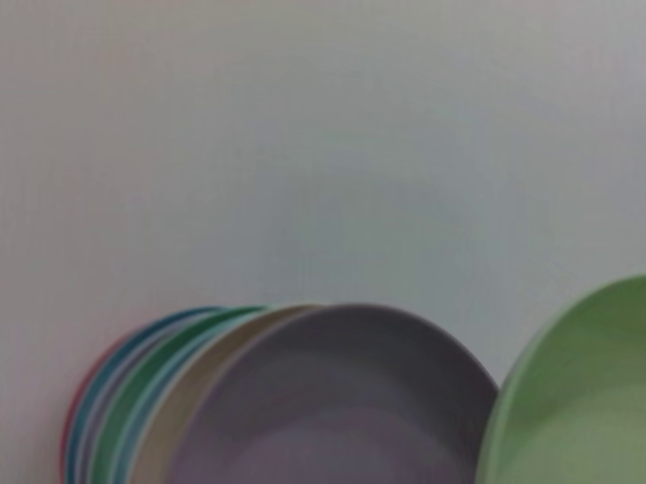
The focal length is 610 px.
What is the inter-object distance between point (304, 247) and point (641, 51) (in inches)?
15.21

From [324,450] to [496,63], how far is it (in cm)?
39.0

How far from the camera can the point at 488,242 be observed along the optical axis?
0.531 meters

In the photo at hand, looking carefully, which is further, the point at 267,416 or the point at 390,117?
the point at 390,117

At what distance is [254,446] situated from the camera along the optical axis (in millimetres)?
285

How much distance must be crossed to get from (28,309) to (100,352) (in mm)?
55

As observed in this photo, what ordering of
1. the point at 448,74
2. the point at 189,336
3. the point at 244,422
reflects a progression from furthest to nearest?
the point at 448,74
the point at 189,336
the point at 244,422

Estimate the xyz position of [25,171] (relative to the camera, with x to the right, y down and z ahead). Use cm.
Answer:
(-20.2, -5.1, 43.2)

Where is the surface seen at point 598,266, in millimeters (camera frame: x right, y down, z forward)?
(254, 20, 560)

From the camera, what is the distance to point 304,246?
484 millimetres

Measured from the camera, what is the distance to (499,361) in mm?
521

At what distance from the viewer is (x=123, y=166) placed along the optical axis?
0.452 m

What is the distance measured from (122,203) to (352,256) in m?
0.181

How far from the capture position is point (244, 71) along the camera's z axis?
48.4 centimetres

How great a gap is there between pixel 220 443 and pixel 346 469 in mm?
69

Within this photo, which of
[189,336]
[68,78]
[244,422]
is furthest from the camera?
[68,78]

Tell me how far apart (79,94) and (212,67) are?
0.100 meters

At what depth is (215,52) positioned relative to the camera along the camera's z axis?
0.478 meters

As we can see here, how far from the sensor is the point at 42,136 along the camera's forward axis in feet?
1.434

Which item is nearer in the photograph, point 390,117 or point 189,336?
point 189,336

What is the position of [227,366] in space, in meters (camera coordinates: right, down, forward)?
(-0.038, 0.052, 0.262)

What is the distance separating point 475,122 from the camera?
21.18 inches
